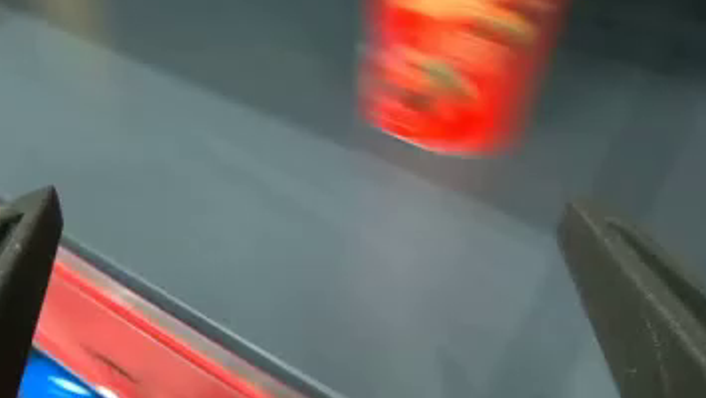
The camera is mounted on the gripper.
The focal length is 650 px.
<question>Does the camera see the surface at (132, 48) from a shorter distance than the surface at (249, 156)? Reply YES or NO.</question>
<answer>NO</answer>
<question>The surface at (559, 303) or the shelf at pixel (231, 170): which one is farther away from the camera?</question>
<answer>the shelf at pixel (231, 170)</answer>
<question>Figure out whether the surface at (621, 104) or the surface at (605, 237) is nearer the camera.</question>
<answer>the surface at (605, 237)</answer>
<question>How far off is the surface at (104, 114) from whoever took this picture?</question>
<answer>about 31.8 cm</answer>
<question>what is distance between the surface at (372, 126) and the surface at (559, 303)</question>
<answer>about 12.4 cm</answer>
<question>how about the surface at (372, 126), is it farther than 62 cm from the camera
Reply YES or NO.</question>
<answer>NO</answer>
<question>What's the as-the-crow-flies distance from the surface at (132, 48) to the shelf at pixel (231, 170)?</question>
<answer>about 13.4 cm</answer>
<question>Say how far the surface at (605, 237) is from the surface at (249, 156).</question>
<answer>about 20.6 cm</answer>
